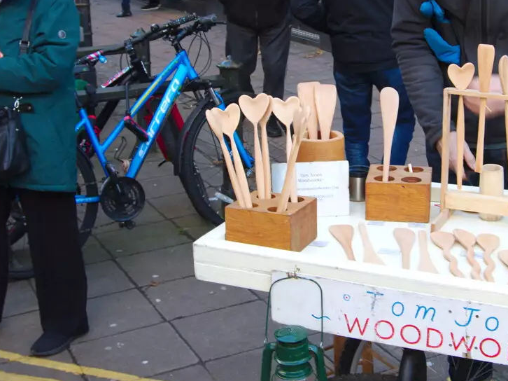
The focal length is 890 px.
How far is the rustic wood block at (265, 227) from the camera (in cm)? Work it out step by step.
Opposite edges: (224, 220), (317, 225)
Physical size across the line of sight ≈ 23.6 cm
Size in the image = sqrt((317 - 224)^2 + (225 - 220)^2) = 93 px
Distance from the camera = focal length * physical size / size in the image = 890 * 23.6 / 93 = 225.8 cm
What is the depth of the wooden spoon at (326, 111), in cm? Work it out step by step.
Opposite edges: (326, 83), (326, 139)
Physical size across the line of sight ≈ 16.2 cm
Size in the image = 139 - 83 = 56 px
Distance from the camera = focal length * physical size / size in the image = 890 * 16.2 / 56 = 257.5 cm
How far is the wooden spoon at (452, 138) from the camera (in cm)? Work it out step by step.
Opposite edges: (456, 64), (459, 185)
Physical size across the line of sight ≈ 33.3 cm
Size in the image = sqrt((459 - 456)^2 + (185 - 64)^2) = 121 px
Distance from the camera = focal length * physical size / size in the image = 890 * 33.3 / 121 = 244.9 cm
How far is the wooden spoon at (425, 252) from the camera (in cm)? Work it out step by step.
Opposite edges: (419, 230), (430, 272)
Physical size across the line of sight ≈ 10.9 cm
Size in the image = sqrt((430 - 419)^2 + (272 - 230)^2) = 43 px
Distance from the camera = focal length * physical size / size in the image = 890 * 10.9 / 43 = 225.6 cm
